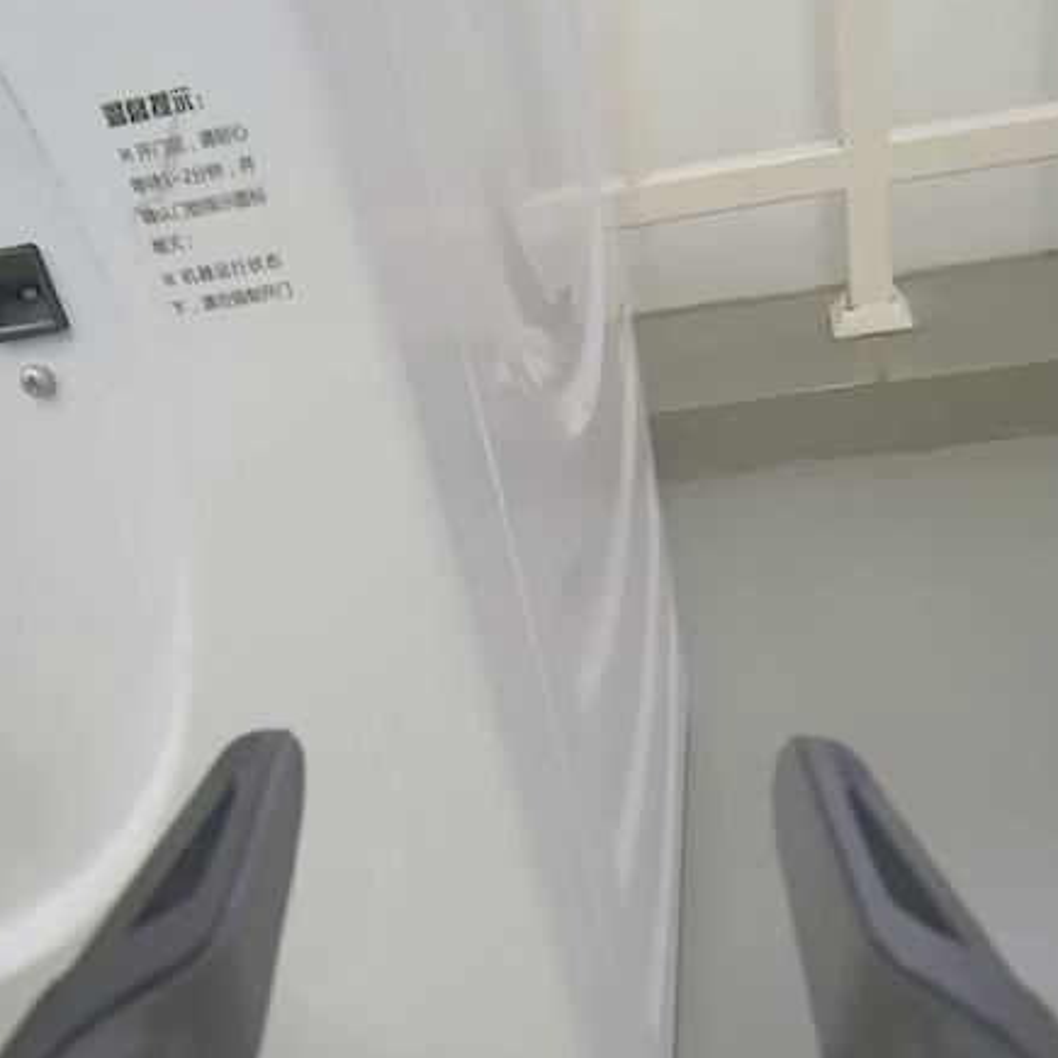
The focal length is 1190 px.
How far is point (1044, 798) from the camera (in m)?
0.708
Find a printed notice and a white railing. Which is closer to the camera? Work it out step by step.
Printed notice: at (183, 147), depth ≈ 24.7 cm
White railing: at (942, 147), depth ≈ 106.7 cm
Comparison: 24.7 < 106.7
Closer: printed notice
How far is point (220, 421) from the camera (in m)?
0.284
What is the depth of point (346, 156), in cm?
25.0
